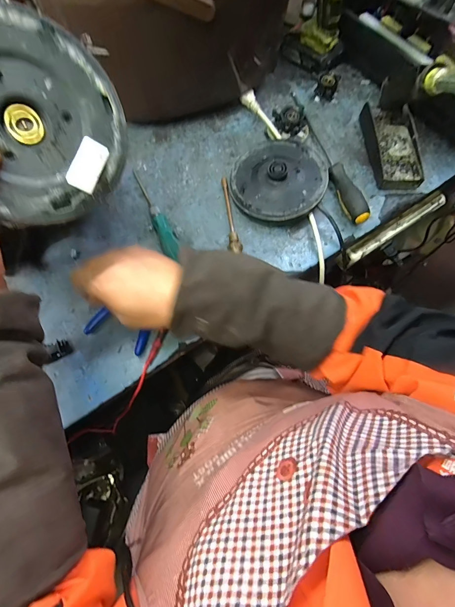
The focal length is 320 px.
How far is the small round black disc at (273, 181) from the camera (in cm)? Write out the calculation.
Opposite edges: (229, 181), (328, 181)
Real size across the line of sight ≈ 15.4 cm
Apparent size = 328 - 229 = 99 px
Depth = focal length * real size / apparent size = 320 * 15.4 / 99 = 49.8 cm
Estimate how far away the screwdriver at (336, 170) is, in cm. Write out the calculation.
Opposite edges: (290, 91), (364, 222)
Real size across the line of sight ≈ 24.8 cm
Apparent size = sqrt((364 - 290)^2 + (222 - 91)^2) = 150 px
Depth = focal length * real size / apparent size = 320 * 24.8 / 150 = 52.9 cm
